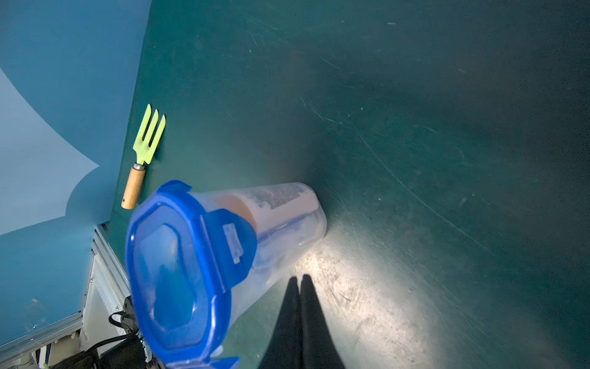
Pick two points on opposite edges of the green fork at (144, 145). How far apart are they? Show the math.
Real size ≈ 19.1 cm
Edges: (123, 208), (157, 110)
Apparent size = √((157 − 123)² + (208 − 110)²) = 104 px
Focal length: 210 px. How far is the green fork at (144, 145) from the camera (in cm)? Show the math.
Depth = focal length × real size / apparent size = 210 × 19.1 / 104 = 38.6 cm
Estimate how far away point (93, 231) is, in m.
0.535
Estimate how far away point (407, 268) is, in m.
0.183
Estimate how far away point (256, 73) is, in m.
0.267
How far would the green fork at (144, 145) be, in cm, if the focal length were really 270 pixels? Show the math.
Depth = focal length × real size / apparent size = 270 × 19.1 / 104 = 49.6 cm
